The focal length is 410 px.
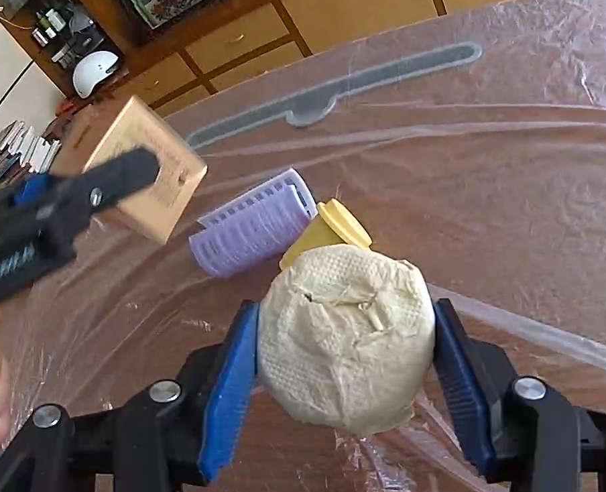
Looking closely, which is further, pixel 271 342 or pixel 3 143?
pixel 3 143

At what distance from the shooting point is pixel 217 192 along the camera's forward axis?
31.0 centimetres

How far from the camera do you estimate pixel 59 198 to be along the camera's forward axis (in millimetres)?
134

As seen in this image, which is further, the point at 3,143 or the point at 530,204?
the point at 3,143

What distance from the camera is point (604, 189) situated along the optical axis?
169mm

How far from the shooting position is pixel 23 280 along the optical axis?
11.4 centimetres

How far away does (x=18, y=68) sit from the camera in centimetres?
168.9

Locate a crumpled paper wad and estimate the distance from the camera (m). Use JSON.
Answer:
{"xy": [343, 338], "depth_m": 0.107}

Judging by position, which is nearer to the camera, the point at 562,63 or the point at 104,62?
the point at 562,63

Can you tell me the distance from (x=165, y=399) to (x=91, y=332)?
0.888 ft

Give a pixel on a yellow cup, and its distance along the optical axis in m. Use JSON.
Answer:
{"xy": [334, 228], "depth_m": 0.199}

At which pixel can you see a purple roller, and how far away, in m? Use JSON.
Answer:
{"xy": [255, 228], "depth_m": 0.226}

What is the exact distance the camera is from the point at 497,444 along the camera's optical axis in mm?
65

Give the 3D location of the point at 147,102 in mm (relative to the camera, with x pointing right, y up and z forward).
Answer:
(-758, 662, 1791)

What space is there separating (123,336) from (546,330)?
0.271 metres

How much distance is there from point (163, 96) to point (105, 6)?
0.617 metres

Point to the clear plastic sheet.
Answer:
(602, 198)

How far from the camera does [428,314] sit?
10.7 centimetres

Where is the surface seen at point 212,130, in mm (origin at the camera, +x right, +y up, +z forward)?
(-86, 105, 367)

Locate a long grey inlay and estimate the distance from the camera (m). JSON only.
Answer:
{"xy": [334, 91], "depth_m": 0.310}

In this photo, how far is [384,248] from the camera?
0.713 ft

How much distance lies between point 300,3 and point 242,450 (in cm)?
158.6
